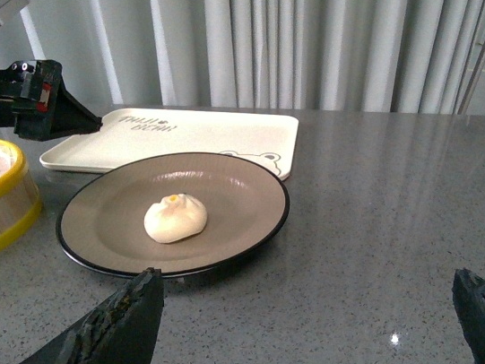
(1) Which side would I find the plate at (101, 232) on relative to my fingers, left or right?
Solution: In this image, the plate at (101, 232) sits on the gripper's left.
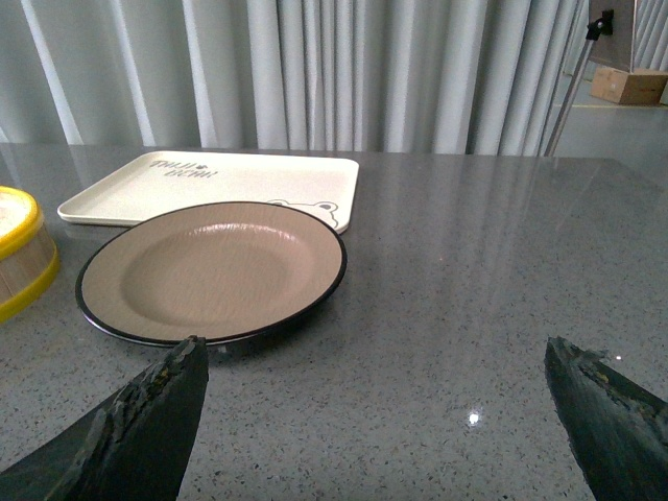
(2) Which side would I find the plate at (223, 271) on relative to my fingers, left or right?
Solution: In this image, the plate at (223, 271) sits on the gripper's left.
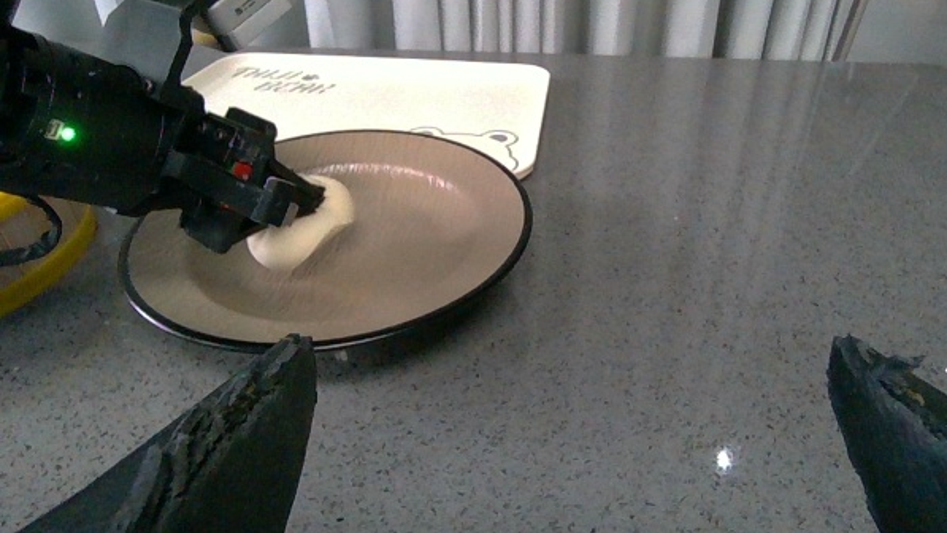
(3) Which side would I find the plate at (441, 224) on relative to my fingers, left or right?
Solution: In this image, the plate at (441, 224) sits on the gripper's left.
